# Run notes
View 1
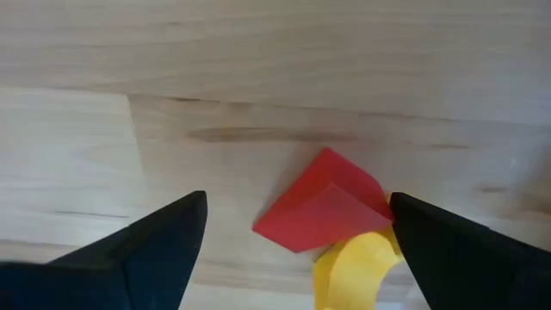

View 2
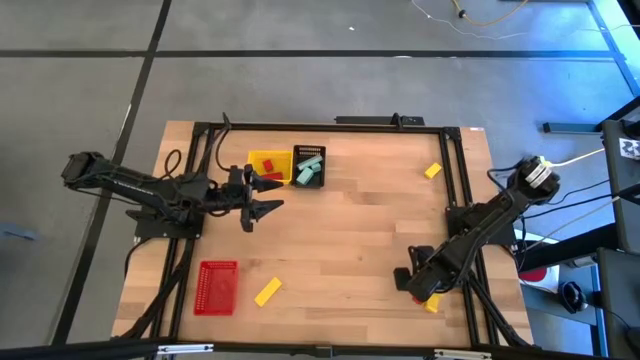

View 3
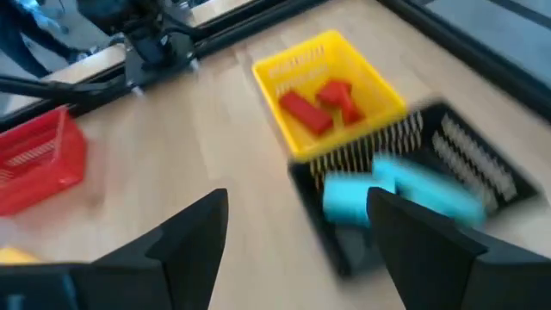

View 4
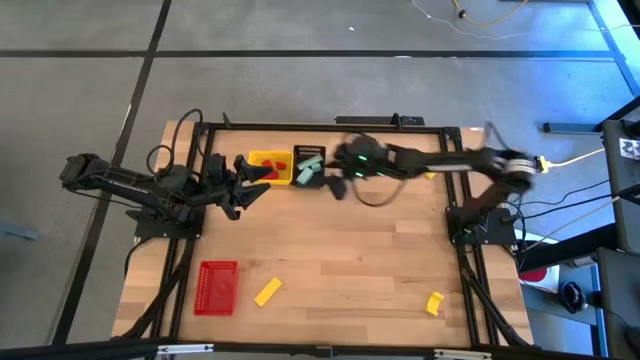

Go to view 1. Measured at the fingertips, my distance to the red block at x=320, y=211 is one centimetre.
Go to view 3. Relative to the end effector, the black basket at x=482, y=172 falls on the right.
